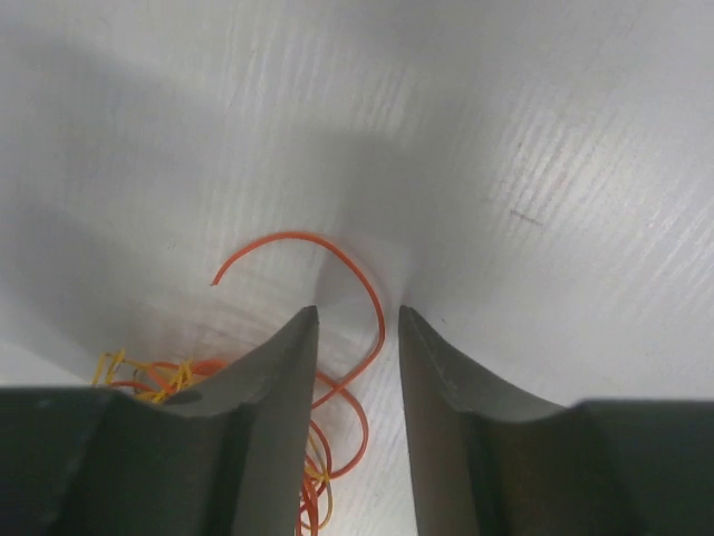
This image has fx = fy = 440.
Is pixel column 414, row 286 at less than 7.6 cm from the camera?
no

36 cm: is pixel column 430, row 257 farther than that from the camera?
no

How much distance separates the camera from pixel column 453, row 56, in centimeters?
12.6 cm

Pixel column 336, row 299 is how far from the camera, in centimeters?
15.8 cm

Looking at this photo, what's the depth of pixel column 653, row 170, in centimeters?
13.1 cm

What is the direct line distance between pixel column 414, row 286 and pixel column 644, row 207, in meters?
0.076 m

